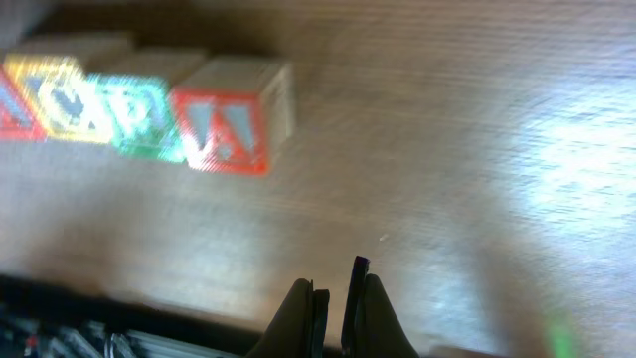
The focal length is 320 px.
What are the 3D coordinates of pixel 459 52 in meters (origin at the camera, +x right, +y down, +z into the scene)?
(0.047, -0.041, 0.103)

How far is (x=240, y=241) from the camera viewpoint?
19.1cm

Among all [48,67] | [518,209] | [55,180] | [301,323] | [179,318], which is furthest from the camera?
[179,318]

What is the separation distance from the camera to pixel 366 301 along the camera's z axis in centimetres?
7.3

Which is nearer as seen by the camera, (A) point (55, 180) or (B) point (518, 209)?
(B) point (518, 209)

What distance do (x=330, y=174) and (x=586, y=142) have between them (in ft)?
0.312

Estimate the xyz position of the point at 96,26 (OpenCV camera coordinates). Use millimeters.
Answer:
(-86, -60, 126)

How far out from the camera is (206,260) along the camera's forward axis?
8.38 inches

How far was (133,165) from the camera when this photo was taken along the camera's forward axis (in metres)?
0.172

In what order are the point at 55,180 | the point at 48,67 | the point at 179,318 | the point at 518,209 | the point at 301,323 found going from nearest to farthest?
the point at 301,323, the point at 48,67, the point at 518,209, the point at 55,180, the point at 179,318

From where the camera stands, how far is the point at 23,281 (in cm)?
30.7

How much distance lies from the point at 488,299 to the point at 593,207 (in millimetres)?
75

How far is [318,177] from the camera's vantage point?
0.487 ft

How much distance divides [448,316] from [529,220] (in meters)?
0.086

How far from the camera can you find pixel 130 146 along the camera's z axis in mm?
120

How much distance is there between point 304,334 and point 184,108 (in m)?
0.078

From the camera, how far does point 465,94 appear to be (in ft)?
0.365

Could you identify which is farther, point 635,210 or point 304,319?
point 635,210

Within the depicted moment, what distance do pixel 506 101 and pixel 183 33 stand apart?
119mm

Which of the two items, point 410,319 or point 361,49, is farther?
point 410,319

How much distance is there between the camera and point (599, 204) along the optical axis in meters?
0.125

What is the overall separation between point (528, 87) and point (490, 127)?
18mm

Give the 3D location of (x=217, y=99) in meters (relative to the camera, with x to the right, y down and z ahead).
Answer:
(-0.030, -0.024, 0.100)
